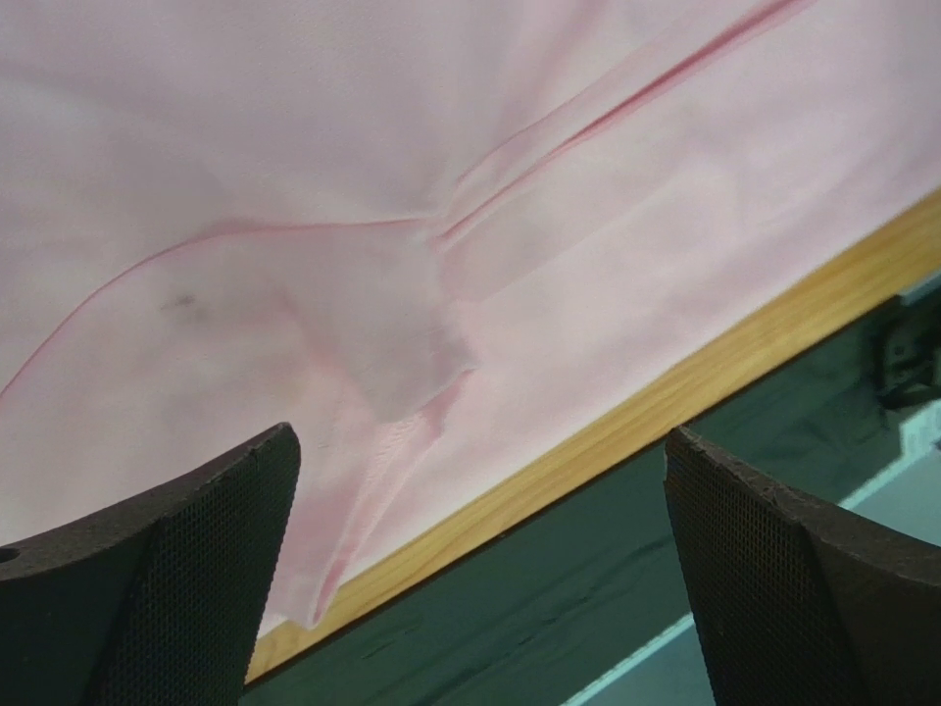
[request] quick check: the pink cloth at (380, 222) left or right of the tool tip
A. right
B. left
[reply] B
[request] Robot, how far forward along the gripper's axis is the pink cloth from your fingertips?
A. 91 millimetres
B. 167 millimetres
C. 559 millimetres
D. 305 millimetres
[reply] A
